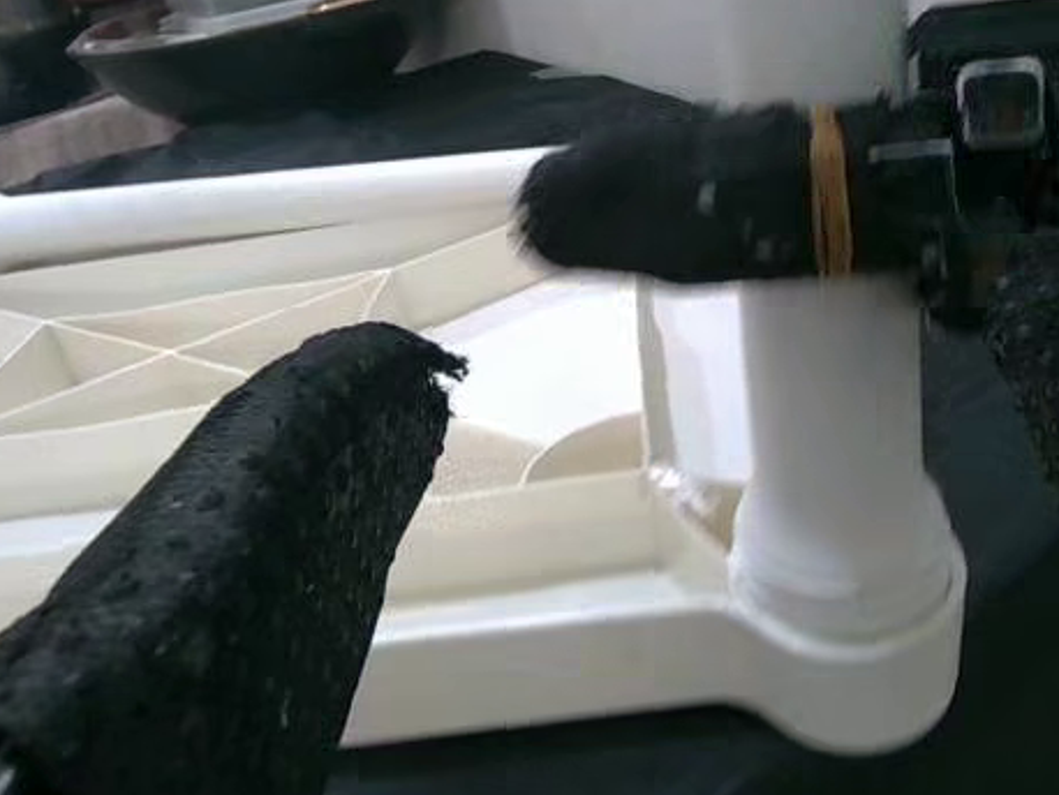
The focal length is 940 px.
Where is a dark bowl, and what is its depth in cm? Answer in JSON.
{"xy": [153, 68], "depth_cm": 74.1}
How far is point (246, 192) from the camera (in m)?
0.47
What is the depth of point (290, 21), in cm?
73.4
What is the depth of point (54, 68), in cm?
86.0
